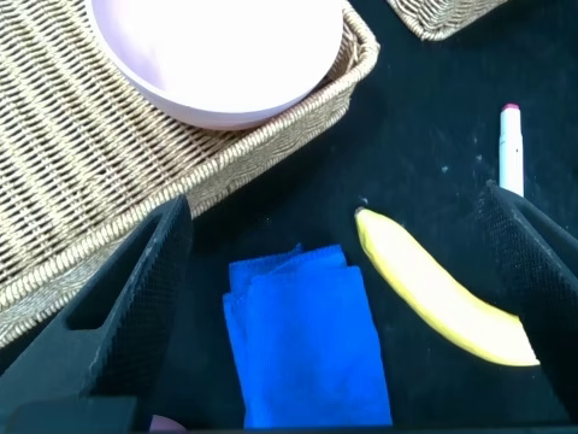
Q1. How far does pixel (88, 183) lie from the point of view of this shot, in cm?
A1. 26.5 centimetres.

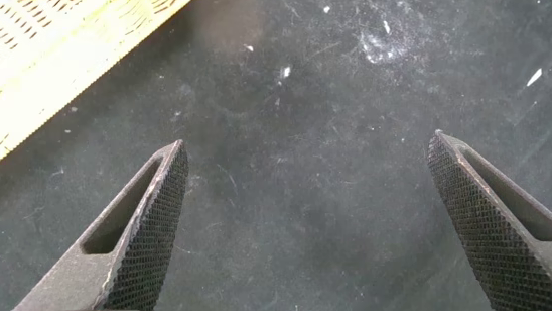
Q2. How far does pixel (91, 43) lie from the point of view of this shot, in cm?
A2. 22.4 centimetres.

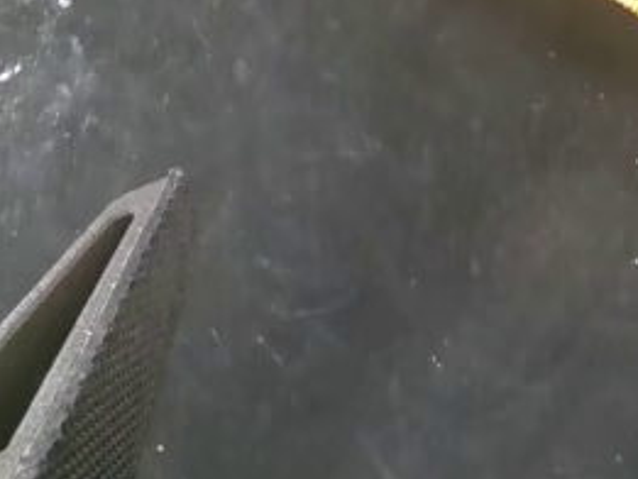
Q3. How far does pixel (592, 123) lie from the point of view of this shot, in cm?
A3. 26.7 centimetres.

